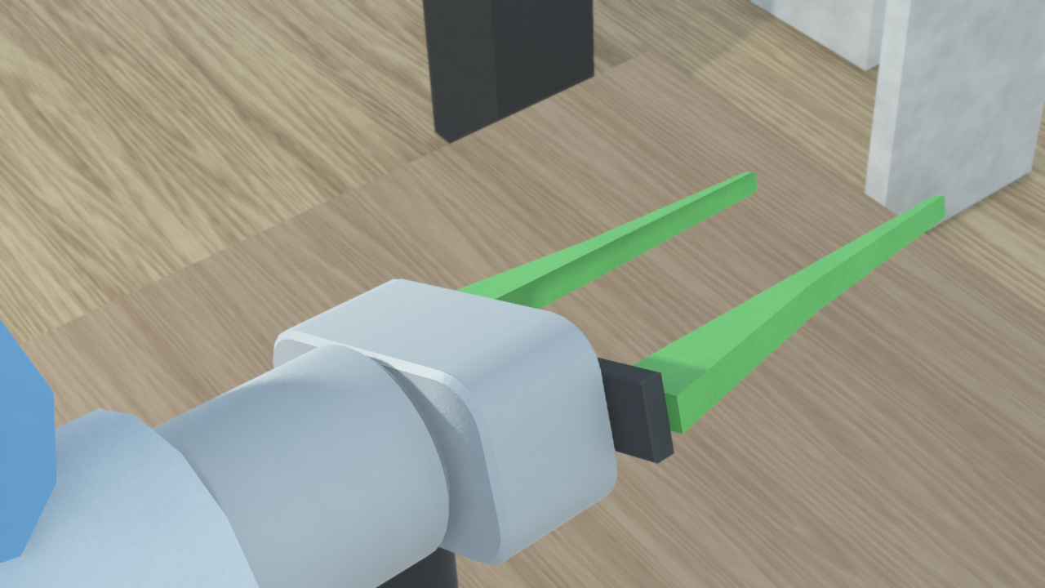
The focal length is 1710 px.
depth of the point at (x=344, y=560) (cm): 32.1
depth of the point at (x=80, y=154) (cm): 226.0
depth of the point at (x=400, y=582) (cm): 53.1
